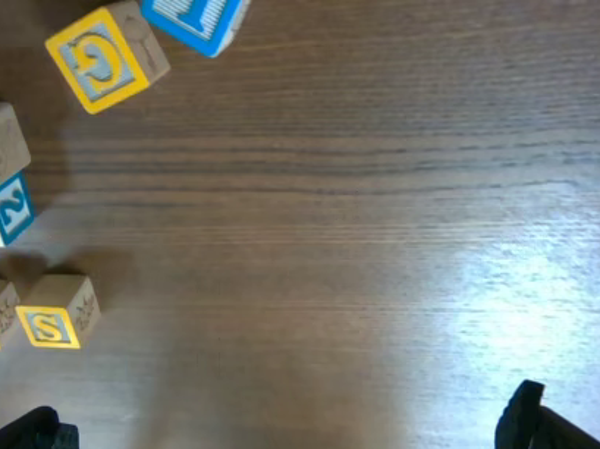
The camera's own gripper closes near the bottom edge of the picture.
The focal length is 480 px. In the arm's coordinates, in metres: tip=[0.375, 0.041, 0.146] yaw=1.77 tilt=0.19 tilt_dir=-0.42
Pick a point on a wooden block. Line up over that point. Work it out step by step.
Wooden block: pixel (57, 310)
Going straight down, the gripper lands at: (299, 156)
Error right in the image ≈ -0.128 m
Error up in the image ≈ -0.082 m
Image right, in the arm's axes = (cos(yaw), sin(yaw)) = (cos(1.77), sin(1.77)) = (-0.198, 0.980)
Image up, in the arm's axes = (-sin(yaw), cos(yaw)) = (-0.980, -0.198)
Move = error right · image right + error up · image up = -0.128 · (-0.198, 0.980) + (-0.082) · (-0.980, -0.198) = (0.106, -0.109) m
New position = tip + move = (0.375, 0.041) + (0.106, -0.109) = (0.481, -0.068) m
Distance to move = √(0.106² + (-0.109)²) = 0.152 m
Already lined up (within 0.02 m)? 0.152 ≥ 0.02, so no
